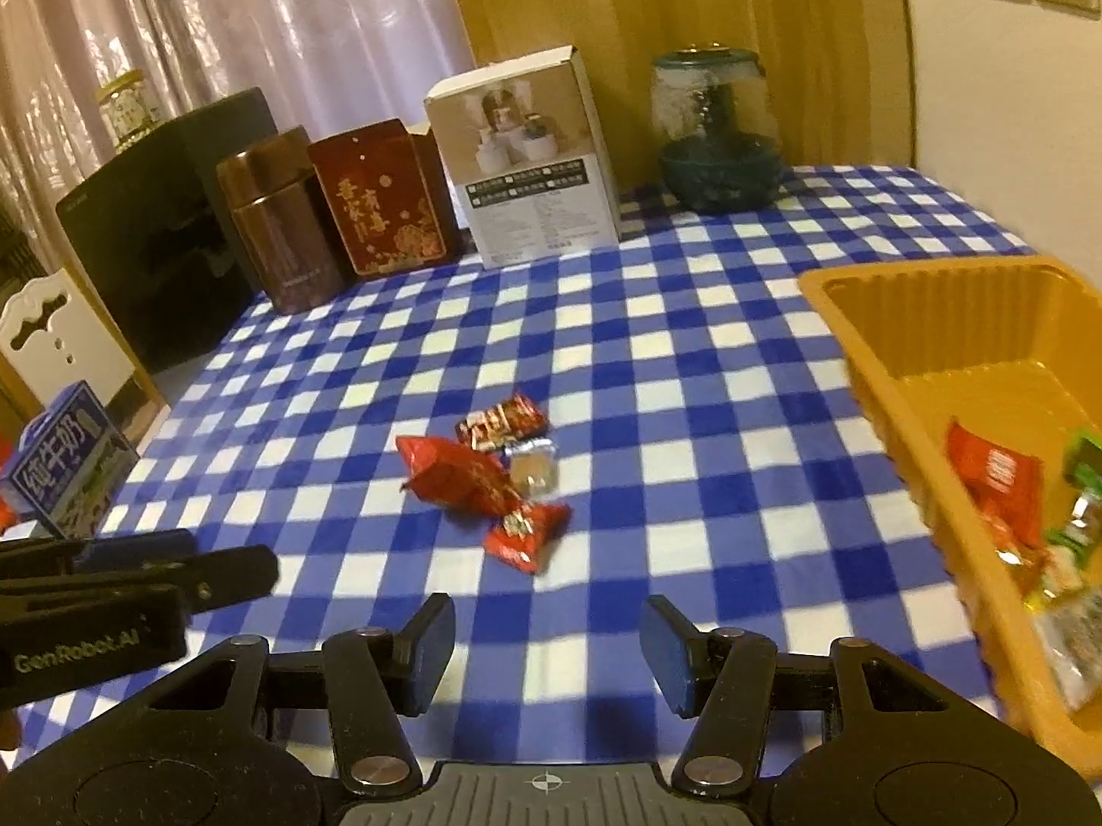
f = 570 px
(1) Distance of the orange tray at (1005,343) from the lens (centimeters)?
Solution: It's 26.7 centimeters away.
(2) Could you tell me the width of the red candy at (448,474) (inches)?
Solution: About 1.3 inches.
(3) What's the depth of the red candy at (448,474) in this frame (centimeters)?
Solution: I'd estimate 27.7 centimeters.
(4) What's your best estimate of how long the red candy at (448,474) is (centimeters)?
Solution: around 6.2 centimeters
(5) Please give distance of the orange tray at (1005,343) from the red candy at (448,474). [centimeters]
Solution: Roughly 35.1 centimeters in a straight line.
